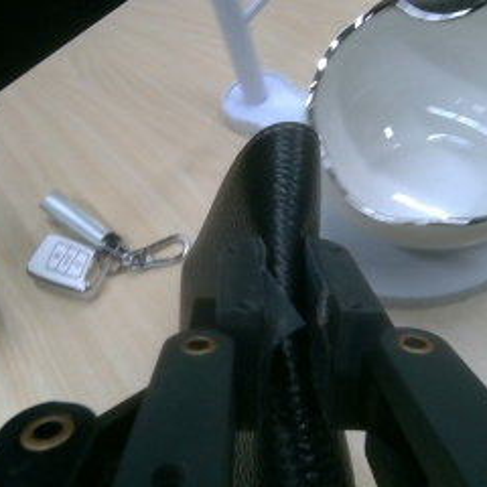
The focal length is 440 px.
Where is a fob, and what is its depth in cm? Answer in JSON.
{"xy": [67, 266], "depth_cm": 32.0}
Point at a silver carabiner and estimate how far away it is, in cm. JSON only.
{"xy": [143, 258], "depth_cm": 32.4}
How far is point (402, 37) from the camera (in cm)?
22.9
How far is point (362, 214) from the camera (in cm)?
20.8
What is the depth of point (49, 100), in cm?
46.7
